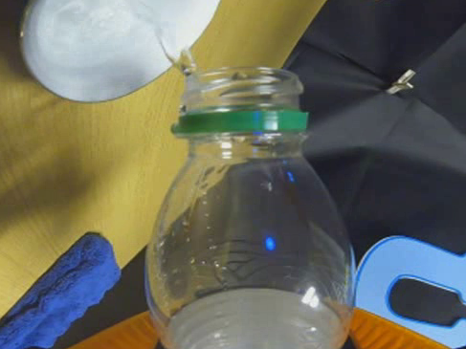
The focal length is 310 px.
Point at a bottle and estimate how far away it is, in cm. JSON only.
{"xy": [248, 257], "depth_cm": 7.6}
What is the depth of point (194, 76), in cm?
8.0
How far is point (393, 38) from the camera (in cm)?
70.7
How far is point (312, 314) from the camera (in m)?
0.079
